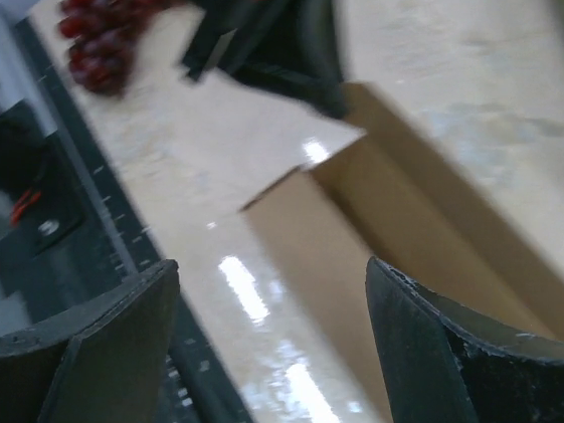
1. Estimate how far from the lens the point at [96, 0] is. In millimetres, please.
422mm
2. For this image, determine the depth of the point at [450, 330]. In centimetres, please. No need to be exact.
8cm
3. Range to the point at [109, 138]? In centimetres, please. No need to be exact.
43cm
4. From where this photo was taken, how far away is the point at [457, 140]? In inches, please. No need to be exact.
13in
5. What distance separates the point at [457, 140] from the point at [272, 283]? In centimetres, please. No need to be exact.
20cm
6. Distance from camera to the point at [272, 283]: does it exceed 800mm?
no
